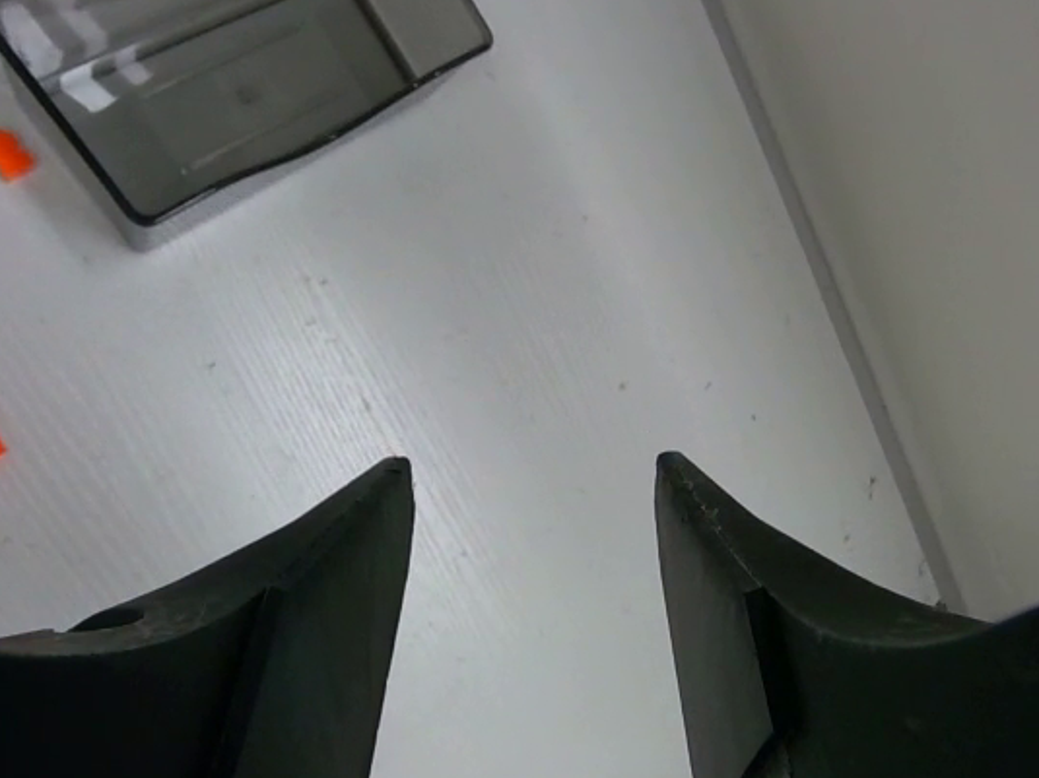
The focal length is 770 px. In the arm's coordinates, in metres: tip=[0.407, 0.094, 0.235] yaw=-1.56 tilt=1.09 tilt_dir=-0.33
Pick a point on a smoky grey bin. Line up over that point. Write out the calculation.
Smoky grey bin: at (226, 43)
Where the gripper would land: (288, 472)
Gap right in the image ≈ -0.034 m
Gap up in the image ≈ 0.181 m
Image right, in the arm's axes = (cos(yaw), sin(yaw)) = (cos(-1.56), sin(-1.56)) = (0.011, -1.000)
Image up, in the arm's axes = (-sin(yaw), cos(yaw)) = (1.000, 0.011)
Move = gap right * image right + gap up * image up = -0.034 * (0.011, -1.000) + 0.181 * (1.000, 0.011) = (0.181, 0.036) m
Target = tip + move = (0.407, 0.094) + (0.181, 0.036) = (0.588, 0.130) m
Distance to move = sqrt(0.181^2 + 0.036^2) = 0.185 m
Lined up to begin with (within 0.02 m)? 0.185 >= 0.02, so no
